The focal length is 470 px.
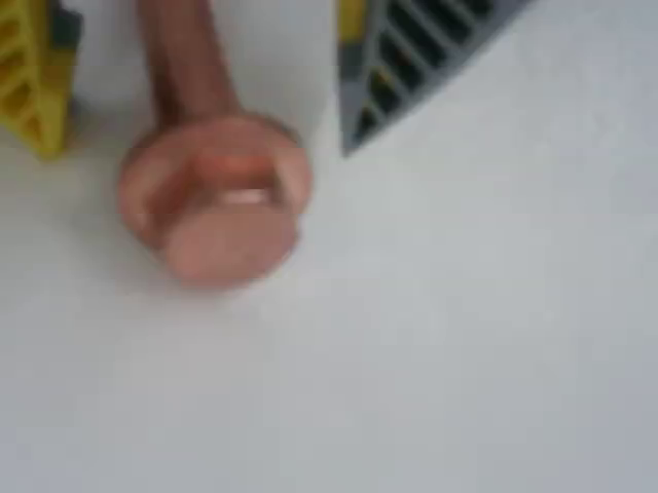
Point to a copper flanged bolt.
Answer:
[211,196]

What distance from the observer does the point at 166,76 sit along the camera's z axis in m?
0.10

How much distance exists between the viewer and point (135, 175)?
9.9 centimetres

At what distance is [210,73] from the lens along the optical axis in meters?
0.10
